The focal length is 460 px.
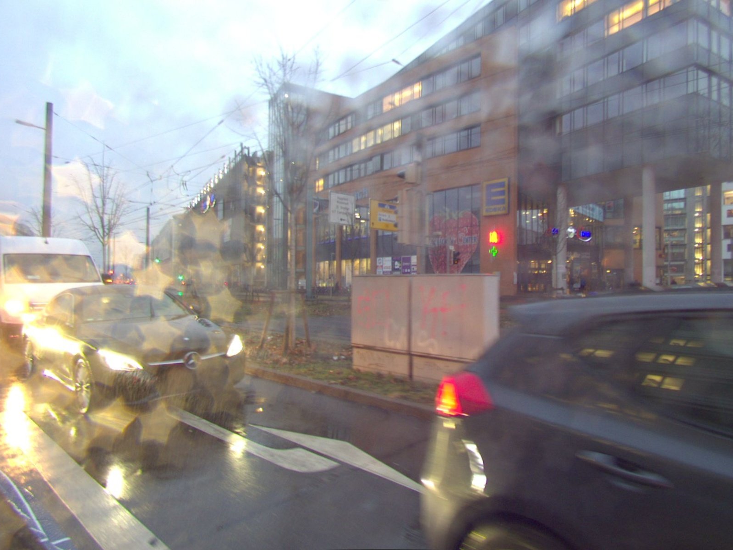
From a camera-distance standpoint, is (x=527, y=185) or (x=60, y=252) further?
(x=527, y=185)

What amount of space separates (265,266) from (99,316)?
72094 millimetres

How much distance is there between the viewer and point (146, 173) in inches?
999

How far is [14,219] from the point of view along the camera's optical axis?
3400 centimetres

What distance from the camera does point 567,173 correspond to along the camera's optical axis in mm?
37214

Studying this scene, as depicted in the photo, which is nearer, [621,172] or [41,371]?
[41,371]

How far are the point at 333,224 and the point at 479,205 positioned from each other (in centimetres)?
1629

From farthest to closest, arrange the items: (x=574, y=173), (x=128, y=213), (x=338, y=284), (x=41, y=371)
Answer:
(x=338, y=284)
(x=574, y=173)
(x=128, y=213)
(x=41, y=371)

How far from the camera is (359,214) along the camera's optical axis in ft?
109

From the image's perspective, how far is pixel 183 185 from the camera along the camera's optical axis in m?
26.9

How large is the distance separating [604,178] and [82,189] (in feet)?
116

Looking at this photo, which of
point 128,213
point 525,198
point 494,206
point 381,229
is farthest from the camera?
point 525,198

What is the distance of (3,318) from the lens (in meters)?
9.54

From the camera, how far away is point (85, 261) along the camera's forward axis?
455 inches

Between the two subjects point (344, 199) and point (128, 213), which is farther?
point (344, 199)

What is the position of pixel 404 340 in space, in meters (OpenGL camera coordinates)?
(0.53, -0.88, -6.32)

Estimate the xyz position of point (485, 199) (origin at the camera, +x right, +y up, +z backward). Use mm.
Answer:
(10602, 6479, -40093)

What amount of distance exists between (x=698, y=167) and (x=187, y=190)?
3503 cm

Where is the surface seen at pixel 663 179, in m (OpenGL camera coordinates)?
(24.13, 7.49, -36.03)

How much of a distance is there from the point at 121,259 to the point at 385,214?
50797mm

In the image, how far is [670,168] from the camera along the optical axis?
107 feet

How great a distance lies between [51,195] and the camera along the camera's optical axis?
2250cm

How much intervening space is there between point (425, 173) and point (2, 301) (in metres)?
8.98
